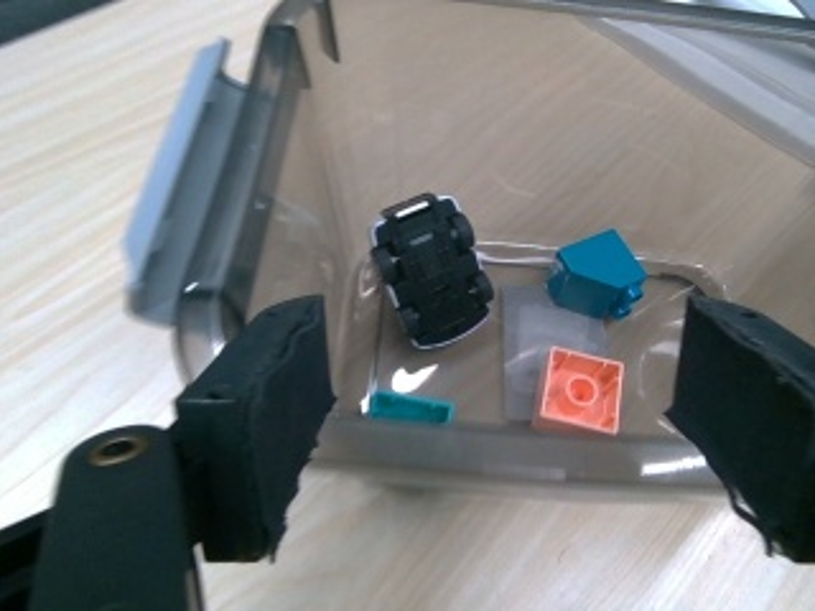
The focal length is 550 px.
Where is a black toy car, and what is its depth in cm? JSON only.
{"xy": [441, 291], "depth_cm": 23.9}
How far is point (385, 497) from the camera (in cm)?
22.7
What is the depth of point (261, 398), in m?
0.071
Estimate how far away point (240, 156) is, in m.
0.146
